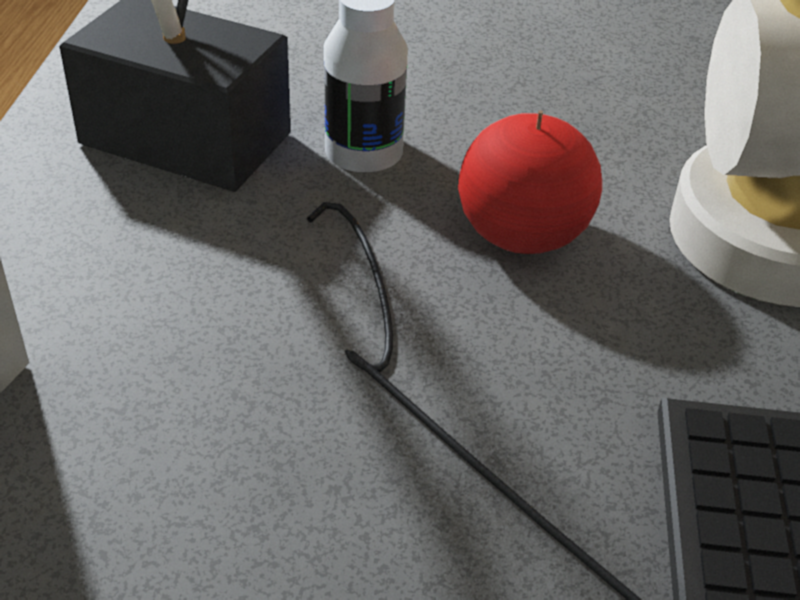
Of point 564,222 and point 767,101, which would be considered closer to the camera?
point 767,101

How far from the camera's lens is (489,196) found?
0.555 meters

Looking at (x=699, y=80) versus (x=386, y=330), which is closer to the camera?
(x=386, y=330)

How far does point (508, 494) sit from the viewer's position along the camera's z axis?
470 millimetres

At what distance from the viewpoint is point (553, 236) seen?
0.560m

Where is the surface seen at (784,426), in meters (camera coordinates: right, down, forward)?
(0.171, 0.056, 0.487)

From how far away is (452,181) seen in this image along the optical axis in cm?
64.0

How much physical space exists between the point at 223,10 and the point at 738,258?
1.363 ft

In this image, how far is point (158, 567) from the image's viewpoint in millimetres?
441

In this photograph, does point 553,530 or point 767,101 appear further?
point 767,101

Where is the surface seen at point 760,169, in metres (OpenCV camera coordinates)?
(0.177, -0.064, 0.535)

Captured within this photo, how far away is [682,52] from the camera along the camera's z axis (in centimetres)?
76.1

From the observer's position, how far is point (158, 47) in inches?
23.82

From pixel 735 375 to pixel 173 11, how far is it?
0.352 metres

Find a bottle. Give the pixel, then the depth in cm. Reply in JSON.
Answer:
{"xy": [365, 87], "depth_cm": 60.4}

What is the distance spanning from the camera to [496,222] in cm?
55.9

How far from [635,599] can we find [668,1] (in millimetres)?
524

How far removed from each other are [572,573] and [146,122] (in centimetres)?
34.5
